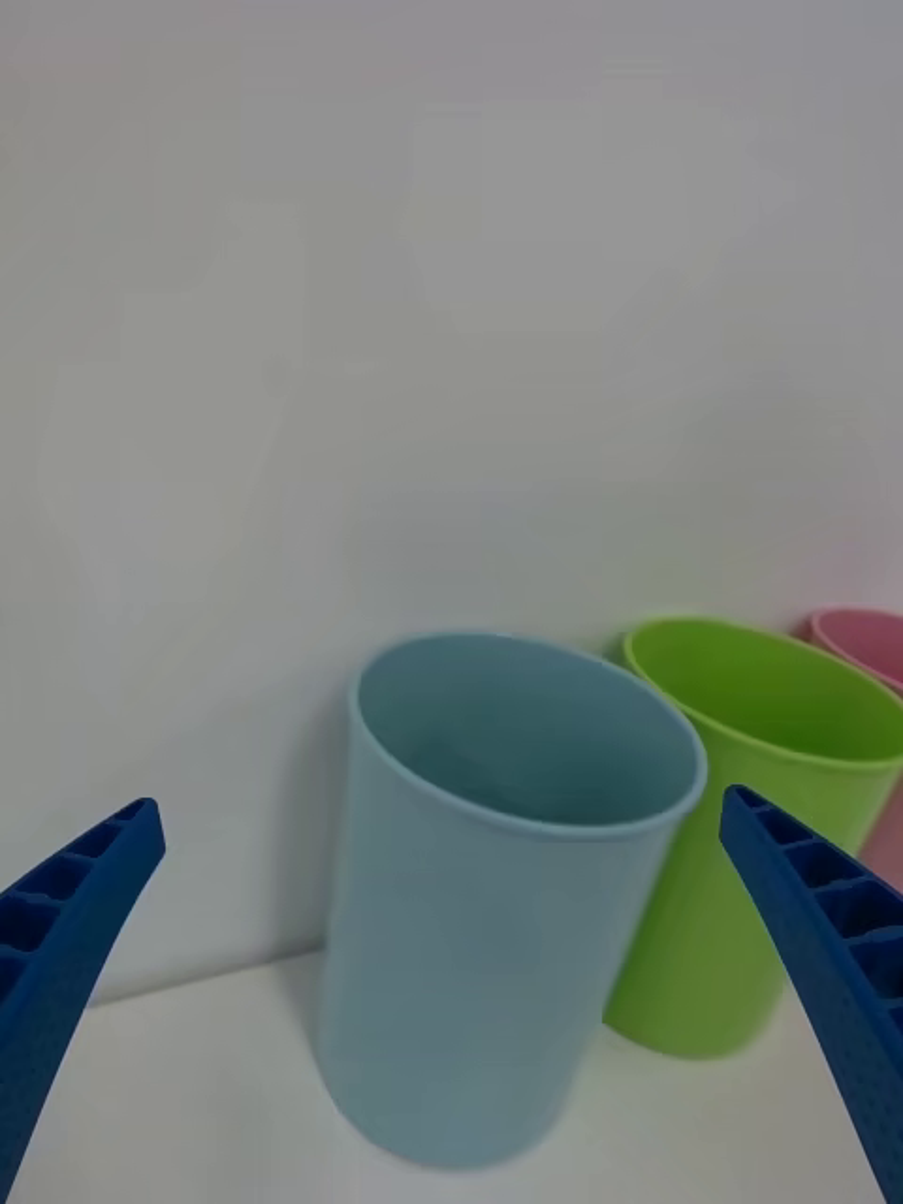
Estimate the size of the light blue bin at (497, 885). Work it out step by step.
Actual span ≈ 26.9 cm
Opposite edges: (357, 1125), (567, 650)
Apparent span = √((567 - 357)² + (1125 - 650)²) = 519 px
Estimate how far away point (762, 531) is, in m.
0.496
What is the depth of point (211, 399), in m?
0.311
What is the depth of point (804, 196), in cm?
39.7
